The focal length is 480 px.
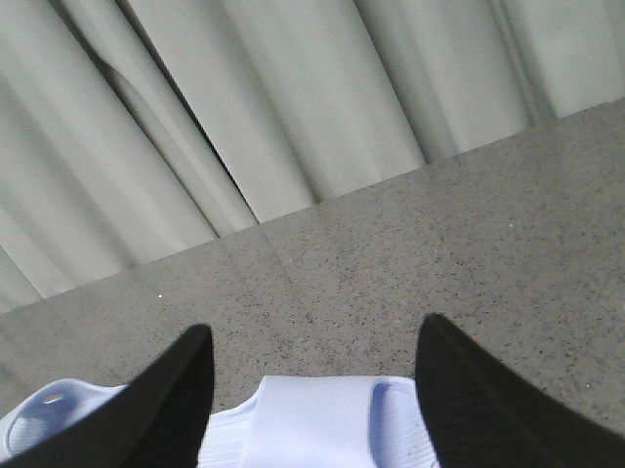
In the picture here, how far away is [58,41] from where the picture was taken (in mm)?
637

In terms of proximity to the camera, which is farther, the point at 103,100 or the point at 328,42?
the point at 103,100

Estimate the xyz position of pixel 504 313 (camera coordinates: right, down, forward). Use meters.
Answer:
(0.146, 0.069, 0.373)

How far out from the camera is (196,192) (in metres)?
0.735

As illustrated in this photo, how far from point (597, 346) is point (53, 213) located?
2.498 ft

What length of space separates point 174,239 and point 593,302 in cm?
60.9

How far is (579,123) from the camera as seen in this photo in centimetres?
57.2

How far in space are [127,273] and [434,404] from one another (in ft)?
2.549

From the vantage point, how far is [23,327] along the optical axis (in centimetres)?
80.3

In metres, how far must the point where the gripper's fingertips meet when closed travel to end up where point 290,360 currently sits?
0.332

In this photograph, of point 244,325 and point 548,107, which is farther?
point 548,107

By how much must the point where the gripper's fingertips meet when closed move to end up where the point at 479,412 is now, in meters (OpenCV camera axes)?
(0.026, -0.001, -0.040)

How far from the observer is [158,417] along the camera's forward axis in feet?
0.251

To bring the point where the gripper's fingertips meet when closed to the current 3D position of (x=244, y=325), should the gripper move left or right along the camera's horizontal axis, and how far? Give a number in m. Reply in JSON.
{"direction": "left", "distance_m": 0.078}

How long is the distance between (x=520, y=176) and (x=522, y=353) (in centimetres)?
25.2

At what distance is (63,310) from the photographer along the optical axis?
78.7cm

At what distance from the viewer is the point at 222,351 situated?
0.494 m

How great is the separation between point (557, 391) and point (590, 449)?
276 millimetres

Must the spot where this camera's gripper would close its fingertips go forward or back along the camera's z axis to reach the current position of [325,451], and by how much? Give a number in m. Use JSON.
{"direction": "forward", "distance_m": 0.166}

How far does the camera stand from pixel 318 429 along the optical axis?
11.61 inches

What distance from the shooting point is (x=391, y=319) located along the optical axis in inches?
16.66

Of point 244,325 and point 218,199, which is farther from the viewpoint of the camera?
point 218,199

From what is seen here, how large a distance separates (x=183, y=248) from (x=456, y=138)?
455 millimetres

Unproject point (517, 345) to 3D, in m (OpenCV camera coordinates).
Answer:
(0.143, 0.086, 0.342)

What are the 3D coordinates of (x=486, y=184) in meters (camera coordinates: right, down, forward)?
(0.194, -0.045, 0.546)

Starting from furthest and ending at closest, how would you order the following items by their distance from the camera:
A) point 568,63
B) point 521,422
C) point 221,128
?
point 221,128, point 568,63, point 521,422

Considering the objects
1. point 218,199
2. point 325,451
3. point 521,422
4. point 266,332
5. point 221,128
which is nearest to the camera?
point 521,422
